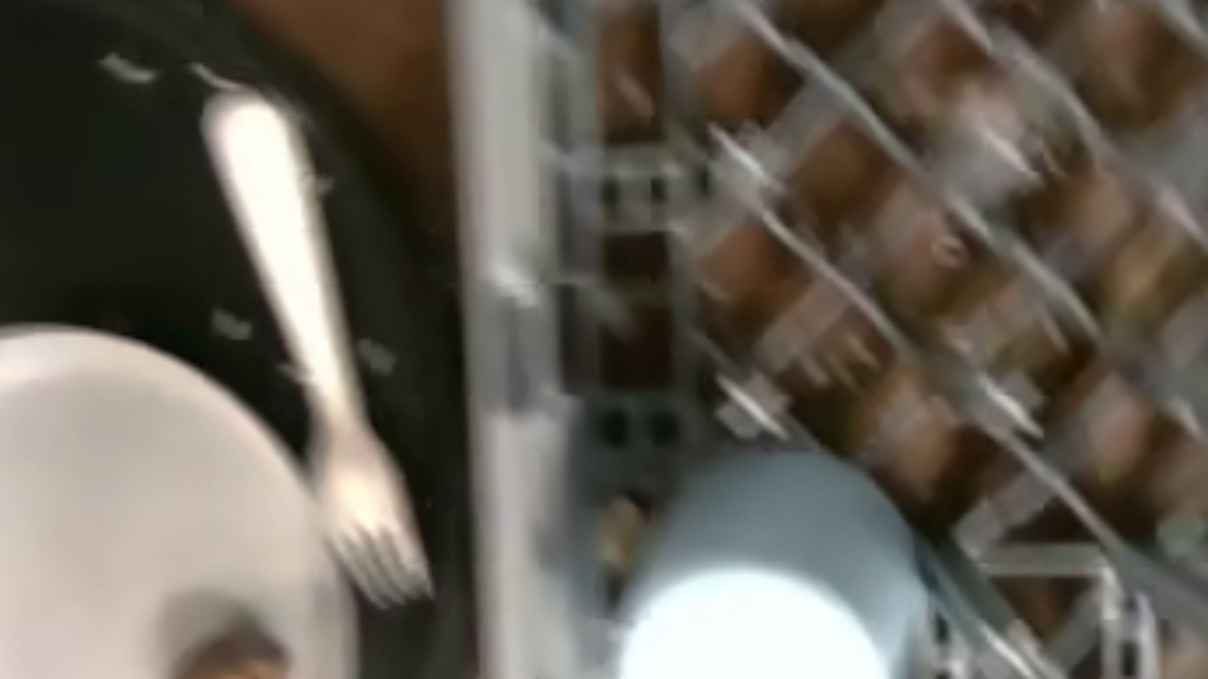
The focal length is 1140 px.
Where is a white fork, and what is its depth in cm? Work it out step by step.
Pixel: (264, 166)
Endpoints: (239, 92), (396, 604)
Span in pixels = √((396 - 239)² + (604 - 92)²) = 536 px
Real span ≈ 16.4 cm
Depth = focal length · real span / span in pixels = 1140 · 16.4 / 536 = 34.9 cm
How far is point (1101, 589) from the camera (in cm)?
31.3
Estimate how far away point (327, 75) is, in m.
0.353
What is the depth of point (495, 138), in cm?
24.7
